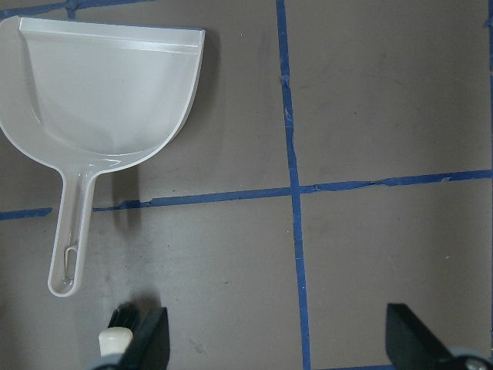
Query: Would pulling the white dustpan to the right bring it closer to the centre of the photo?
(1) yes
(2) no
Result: (1) yes
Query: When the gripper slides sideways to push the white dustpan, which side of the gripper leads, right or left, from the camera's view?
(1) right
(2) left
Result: (2) left
